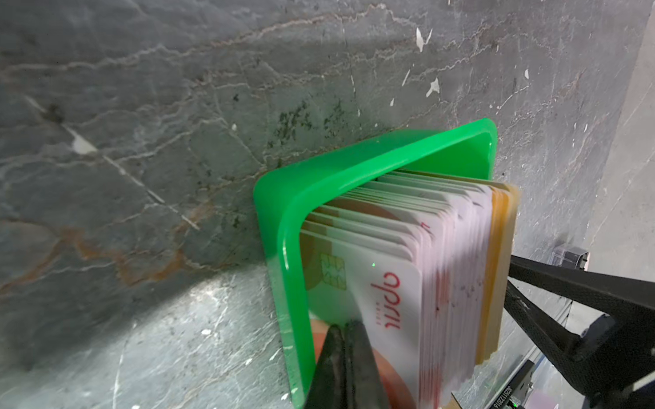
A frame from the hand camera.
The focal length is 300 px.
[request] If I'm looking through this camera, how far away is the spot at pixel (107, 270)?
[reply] approx. 3.5 inches
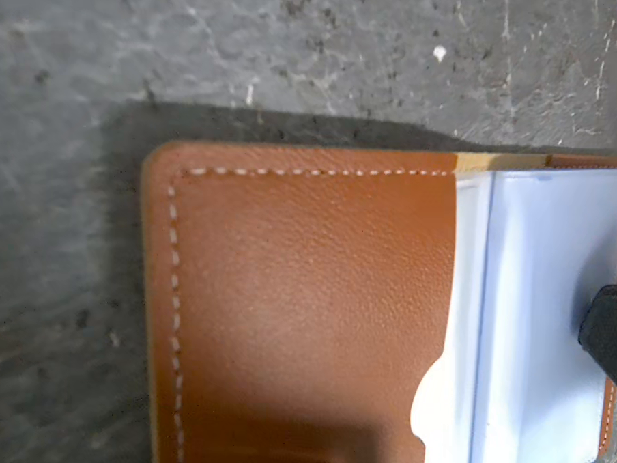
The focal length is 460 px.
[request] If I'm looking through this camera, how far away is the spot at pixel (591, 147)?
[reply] approx. 5.2 inches
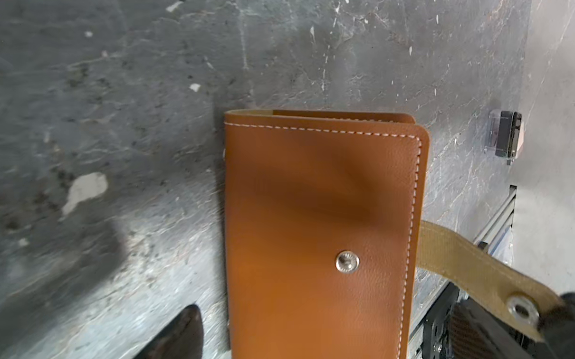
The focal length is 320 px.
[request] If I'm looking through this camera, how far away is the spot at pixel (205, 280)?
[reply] approx. 5.6 inches
